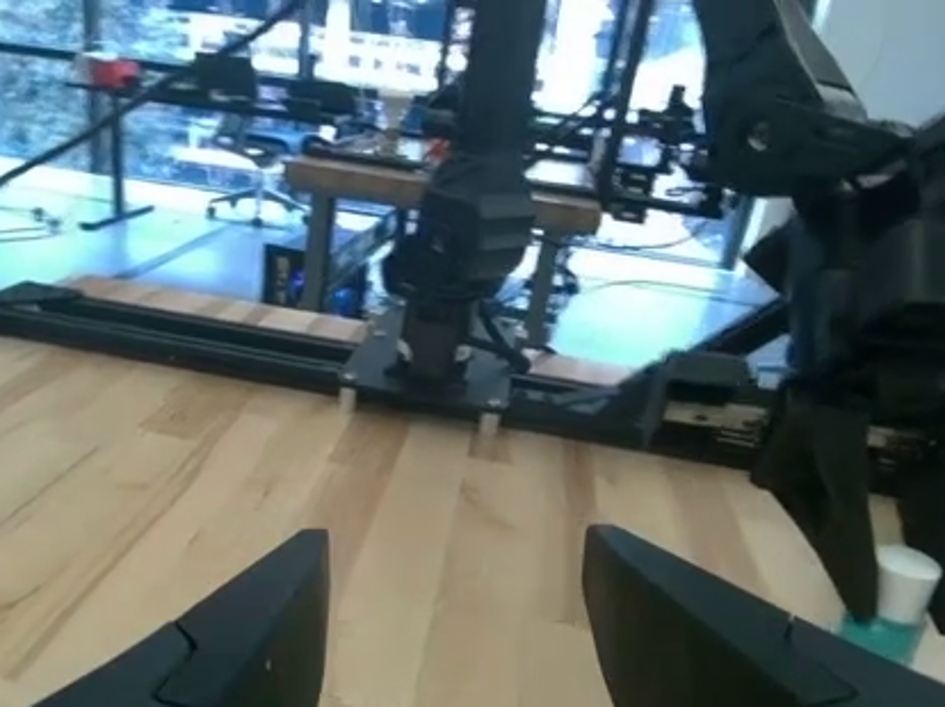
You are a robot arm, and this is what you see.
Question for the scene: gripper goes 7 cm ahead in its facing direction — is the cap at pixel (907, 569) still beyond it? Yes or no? yes
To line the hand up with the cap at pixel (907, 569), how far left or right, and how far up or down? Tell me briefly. Approximately 17.3 cm right and 8.6 cm down.
